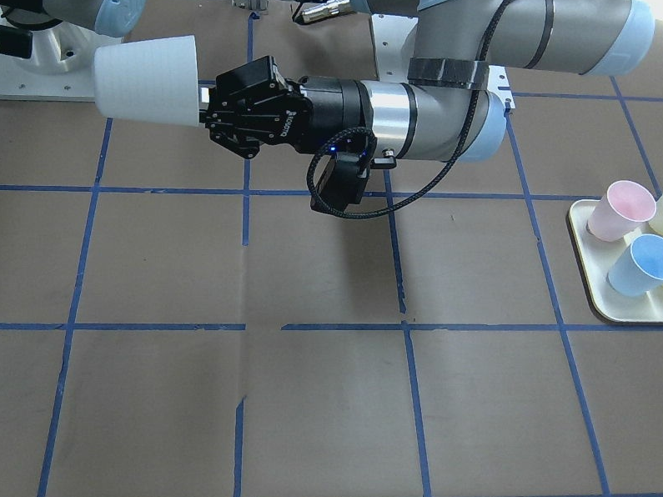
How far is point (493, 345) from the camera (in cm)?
85.9
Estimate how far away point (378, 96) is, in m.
0.55
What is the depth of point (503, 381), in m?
0.83
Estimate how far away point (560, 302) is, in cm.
89.6
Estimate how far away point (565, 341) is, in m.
0.86
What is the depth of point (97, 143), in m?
1.00
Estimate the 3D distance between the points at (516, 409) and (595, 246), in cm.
31.8
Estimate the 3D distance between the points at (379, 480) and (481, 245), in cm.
40.7
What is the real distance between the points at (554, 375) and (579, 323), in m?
0.10
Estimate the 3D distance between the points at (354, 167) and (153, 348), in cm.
46.6
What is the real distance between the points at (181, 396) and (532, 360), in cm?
50.6
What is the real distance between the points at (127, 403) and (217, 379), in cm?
12.5
